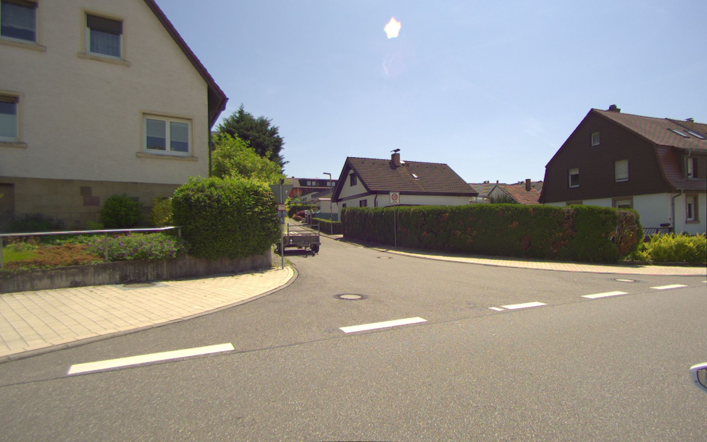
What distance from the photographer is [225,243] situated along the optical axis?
34.0ft

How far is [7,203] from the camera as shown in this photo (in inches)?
407

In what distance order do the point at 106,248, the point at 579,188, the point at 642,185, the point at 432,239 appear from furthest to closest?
the point at 579,188
the point at 642,185
the point at 432,239
the point at 106,248

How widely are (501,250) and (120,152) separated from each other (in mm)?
15622

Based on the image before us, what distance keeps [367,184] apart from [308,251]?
16.1 metres

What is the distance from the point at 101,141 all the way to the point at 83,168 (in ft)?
3.13

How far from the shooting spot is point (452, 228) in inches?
695

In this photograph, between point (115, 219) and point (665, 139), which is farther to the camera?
point (665, 139)

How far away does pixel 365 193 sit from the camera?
34.4 metres

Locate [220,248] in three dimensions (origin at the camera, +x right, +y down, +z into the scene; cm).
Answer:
(-384, 66, 1025)

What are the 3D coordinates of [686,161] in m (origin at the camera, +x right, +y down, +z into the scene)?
(21.45, -3.89, 23.52)

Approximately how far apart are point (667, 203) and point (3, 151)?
3165 centimetres

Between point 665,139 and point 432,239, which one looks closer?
point 432,239

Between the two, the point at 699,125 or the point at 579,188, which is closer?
the point at 579,188

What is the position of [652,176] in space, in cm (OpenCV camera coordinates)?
(1862, -283, 2281)

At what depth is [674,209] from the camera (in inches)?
894

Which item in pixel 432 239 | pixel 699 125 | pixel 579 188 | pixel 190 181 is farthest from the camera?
pixel 699 125

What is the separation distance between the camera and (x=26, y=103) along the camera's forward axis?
1044 centimetres

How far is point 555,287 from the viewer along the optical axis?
884 cm

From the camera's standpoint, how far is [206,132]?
42.9 feet

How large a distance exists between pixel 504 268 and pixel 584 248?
226 inches

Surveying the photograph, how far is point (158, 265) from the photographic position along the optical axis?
8982mm

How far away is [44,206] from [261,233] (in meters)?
6.23
